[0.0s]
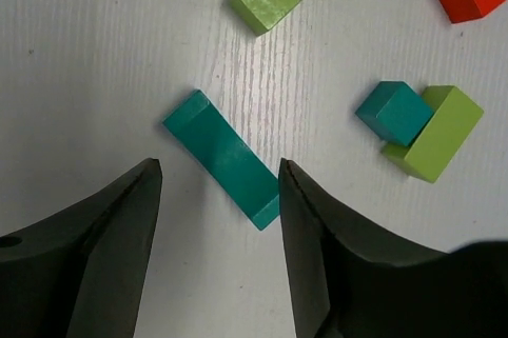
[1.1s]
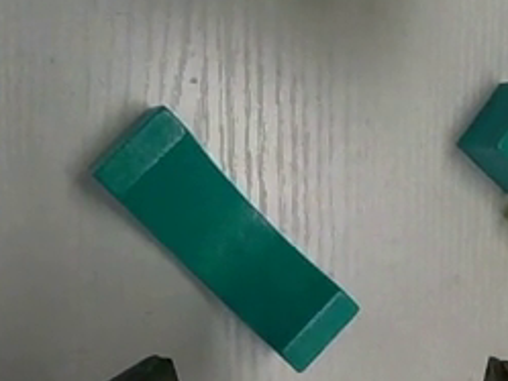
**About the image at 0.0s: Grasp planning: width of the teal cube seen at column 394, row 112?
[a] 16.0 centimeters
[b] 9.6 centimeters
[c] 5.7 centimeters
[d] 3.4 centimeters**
[d] 3.4 centimeters

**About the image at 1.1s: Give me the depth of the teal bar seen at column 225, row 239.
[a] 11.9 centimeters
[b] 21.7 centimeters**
[b] 21.7 centimeters

